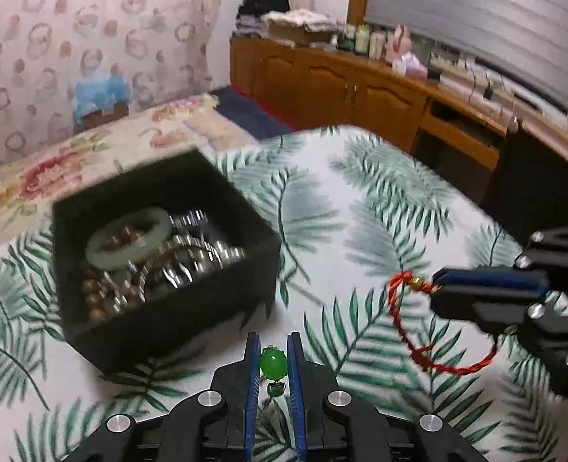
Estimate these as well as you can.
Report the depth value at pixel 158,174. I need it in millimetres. 222 millimeters
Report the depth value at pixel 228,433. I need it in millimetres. 64 millimeters
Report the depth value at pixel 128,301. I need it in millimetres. 173 millimeters
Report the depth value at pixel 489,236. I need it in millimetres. 283 millimeters
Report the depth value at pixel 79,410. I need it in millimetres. 123 millimeters
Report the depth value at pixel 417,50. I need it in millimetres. 1248 millimeters
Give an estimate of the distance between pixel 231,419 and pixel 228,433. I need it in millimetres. 5 millimeters
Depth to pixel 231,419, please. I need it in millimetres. 69 millimeters
